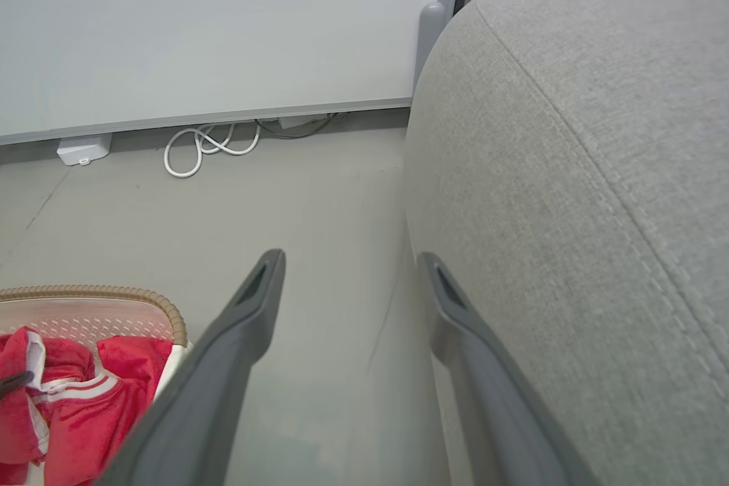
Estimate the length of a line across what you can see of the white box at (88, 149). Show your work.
Physical size ≈ 9.9 cm
Opposite edges: (57, 153), (108, 148)
Apparent size = √((108 − 57)² + (153 − 148)²) = 51 px
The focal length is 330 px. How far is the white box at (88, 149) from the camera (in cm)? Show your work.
Distance = focal length × physical size / apparent size = 330 × 9.9 / 51 = 64.1 cm
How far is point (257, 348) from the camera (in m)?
0.084
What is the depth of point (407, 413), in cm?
38.3
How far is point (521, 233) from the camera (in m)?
0.157
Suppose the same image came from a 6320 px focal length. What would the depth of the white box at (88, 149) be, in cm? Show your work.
Distance = focal length × physical size / apparent size = 6320 × 9.9 / 51 = 1226.8 cm
